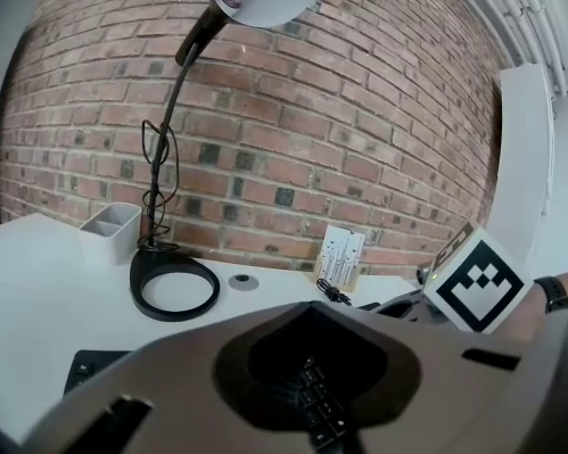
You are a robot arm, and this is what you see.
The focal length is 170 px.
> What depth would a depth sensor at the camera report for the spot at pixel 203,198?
0.363 m
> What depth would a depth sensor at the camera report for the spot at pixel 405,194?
0.435 m
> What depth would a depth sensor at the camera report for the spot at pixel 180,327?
0.200 m
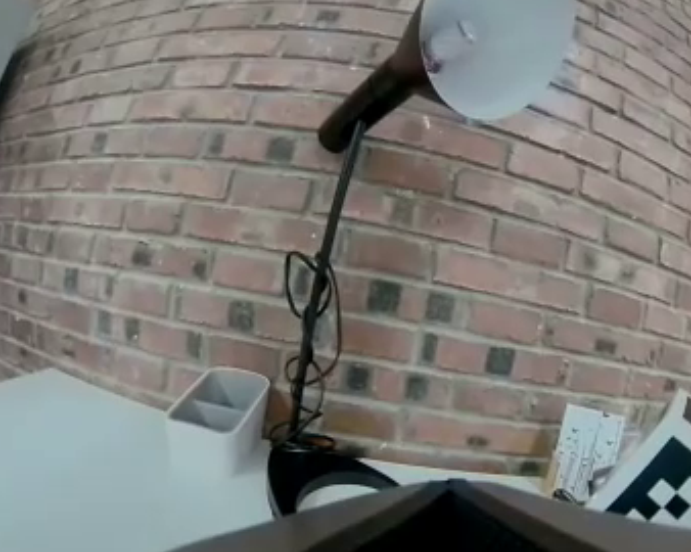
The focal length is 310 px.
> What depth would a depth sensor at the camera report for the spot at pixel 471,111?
0.232 m
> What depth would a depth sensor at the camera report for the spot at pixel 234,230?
0.454 m
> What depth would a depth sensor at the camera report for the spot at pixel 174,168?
0.477 m
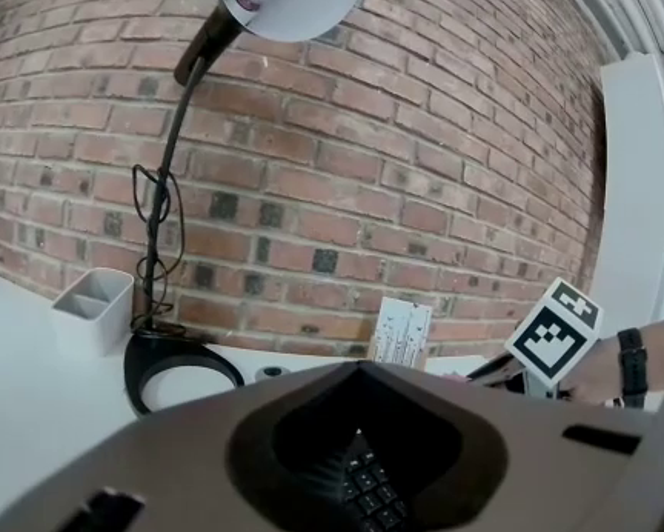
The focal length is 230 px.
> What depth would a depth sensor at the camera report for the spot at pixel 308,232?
0.385 m
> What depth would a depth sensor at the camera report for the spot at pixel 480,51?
0.359 m
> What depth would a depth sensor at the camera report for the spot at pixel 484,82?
0.381 m
